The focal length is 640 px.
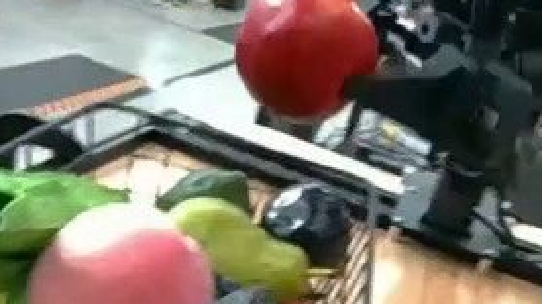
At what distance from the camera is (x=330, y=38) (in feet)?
1.108

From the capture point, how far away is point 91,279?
24.3 centimetres

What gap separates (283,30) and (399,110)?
92 millimetres

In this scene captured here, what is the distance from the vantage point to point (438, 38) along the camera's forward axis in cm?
45.0

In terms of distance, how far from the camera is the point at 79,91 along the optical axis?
3221 mm

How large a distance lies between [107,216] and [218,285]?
7.7cm

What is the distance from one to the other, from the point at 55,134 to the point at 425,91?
1.289 ft

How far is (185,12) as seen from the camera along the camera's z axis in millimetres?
5228

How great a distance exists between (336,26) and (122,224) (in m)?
0.156

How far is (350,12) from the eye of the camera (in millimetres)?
348

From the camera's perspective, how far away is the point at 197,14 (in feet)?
17.186

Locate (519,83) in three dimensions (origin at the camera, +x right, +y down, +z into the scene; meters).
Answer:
(0.169, -0.048, 0.418)

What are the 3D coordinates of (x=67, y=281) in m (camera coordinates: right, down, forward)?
(-0.074, 0.049, 0.248)

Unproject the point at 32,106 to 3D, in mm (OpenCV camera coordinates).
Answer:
(-985, -181, 2920)

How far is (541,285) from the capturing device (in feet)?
2.177

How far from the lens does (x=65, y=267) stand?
9.84 inches
